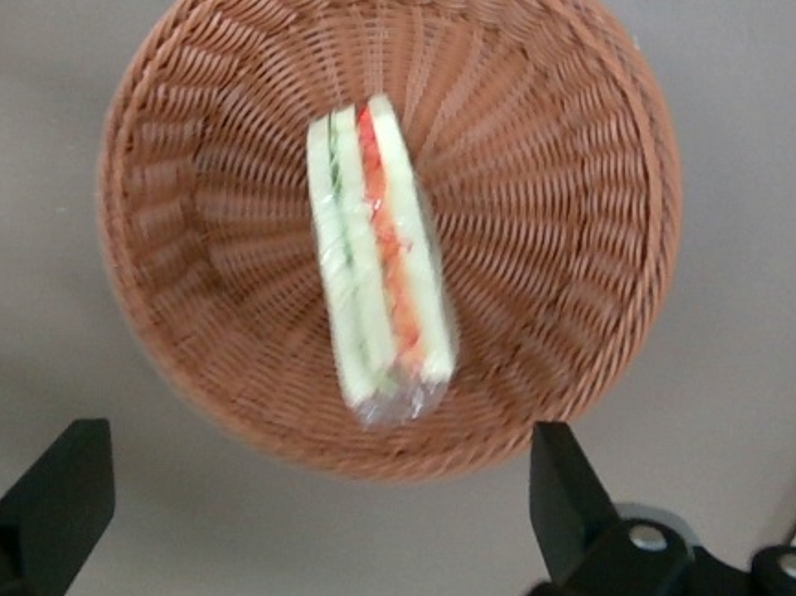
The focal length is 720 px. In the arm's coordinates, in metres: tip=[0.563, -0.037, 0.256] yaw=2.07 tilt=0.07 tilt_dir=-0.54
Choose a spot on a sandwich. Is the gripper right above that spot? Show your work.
Sandwich: pixel (379, 267)
Going straight down, the gripper lands at: (372, 248)
Offset right in the image ≈ 0.004 m
Offset up in the image ≈ -0.008 m
Image right, in the arm's axes = (cos(yaw), sin(yaw)) = (cos(2.07), sin(2.07)) = (-0.479, 0.878)
Image up, in the arm's axes = (-sin(yaw), cos(yaw)) = (-0.878, -0.479)
Move = offset right × image right + offset up × image up = 0.004 × (-0.479, 0.878) + (-0.008) × (-0.878, -0.479) = (0.005, 0.007) m
Target = tip + move = (0.563, -0.037) + (0.005, 0.007) = (0.568, -0.030) m
Distance to move = √(0.005² + 0.007²) = 0.009 m
Lined up (within 0.02 m)? 0.009 < 0.02, so yes
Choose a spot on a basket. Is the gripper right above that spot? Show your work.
Basket: pixel (192, 304)
Going straight down, the gripper lands at: (372, 248)
Offset right in the image ≈ -0.107 m
Offset up in the image ≈ -0.052 m
Image right, in the arm's axes = (cos(yaw), sin(yaw)) = (cos(2.07), sin(2.07)) = (-0.479, 0.878)
Image up, in the arm's axes = (-sin(yaw), cos(yaw)) = (-0.878, -0.479)
Move = offset right × image right + offset up × image up = -0.107 × (-0.479, 0.878) + (-0.052) × (-0.878, -0.479) = (0.097, -0.069) m
Target = tip + move = (0.563, -0.037) + (0.097, -0.069) = (0.660, -0.106) m
Distance to move = √(0.097² + (-0.069)²) = 0.119 m
Lined up (within 0.02 m)? 0.119 ≥ 0.02, so no
